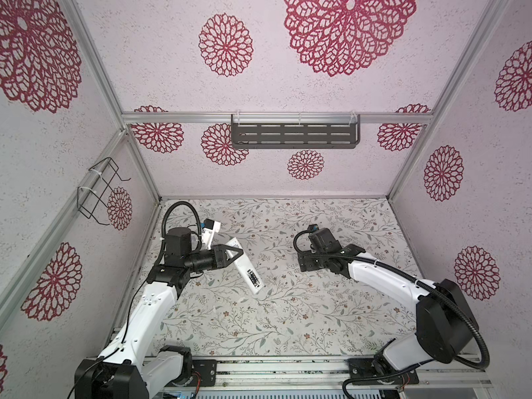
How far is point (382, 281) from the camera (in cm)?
53.7
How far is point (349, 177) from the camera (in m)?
1.203
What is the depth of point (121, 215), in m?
0.983
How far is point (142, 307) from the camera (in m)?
0.497
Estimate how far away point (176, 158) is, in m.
1.101
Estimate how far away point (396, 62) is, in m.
0.818
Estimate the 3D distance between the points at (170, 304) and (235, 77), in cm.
75.0
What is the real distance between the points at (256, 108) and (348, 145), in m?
0.378
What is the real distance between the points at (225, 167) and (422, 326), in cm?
94.2
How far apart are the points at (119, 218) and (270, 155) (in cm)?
67.5
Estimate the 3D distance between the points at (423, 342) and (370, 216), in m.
0.764
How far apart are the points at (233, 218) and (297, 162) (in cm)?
39.6
